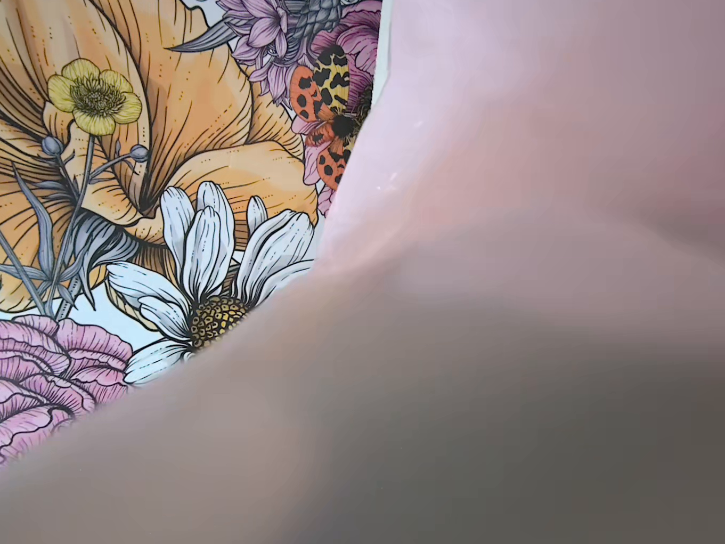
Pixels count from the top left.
Seen from the camera, does reaching the orange-black moth located at <327, 100> from its left put the hand between the pink peony located at <1, 383> and the orange-black moth located at <327, 100>?
Yes.
If the wrist rolled 180 degrees so the camera is upside down, would the orange-black moth located at <327, 100> show up to the right or left of the yellow buttercup located at <92, 96>?
Left.
Shove the pink peony located at <1, 383> toward the printed orange flower located at <199, 116>: does it go right or left in this picture?
Right.
To swap the yellow buttercup located at <92, 96> and the white daisy located at <211, 260>, which way should someone at the camera slide the white daisy located at <211, 260>, right or left?
Left.
Reading the photo as a north-up map, which of the yellow buttercup located at <92, 96> or the white daisy located at <211, 260> would you reach first when walking in from its northern edge?
The yellow buttercup.
